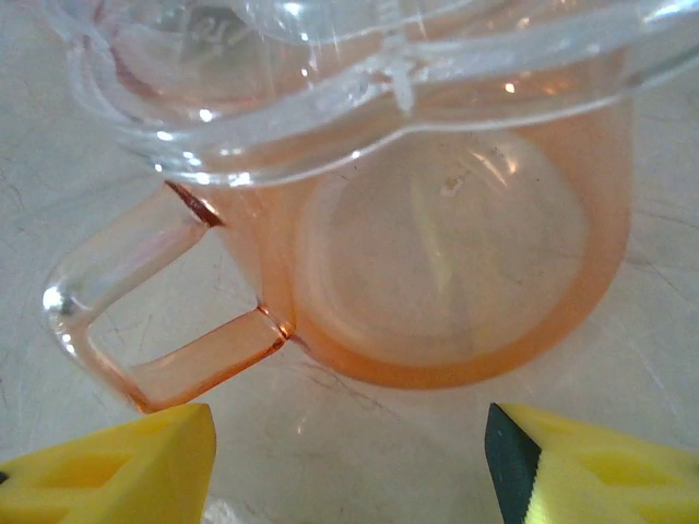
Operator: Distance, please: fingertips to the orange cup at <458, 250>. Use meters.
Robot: 0.061 meters
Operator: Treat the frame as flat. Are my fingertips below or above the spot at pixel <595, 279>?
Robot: below
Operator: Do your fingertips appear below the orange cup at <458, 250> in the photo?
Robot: yes
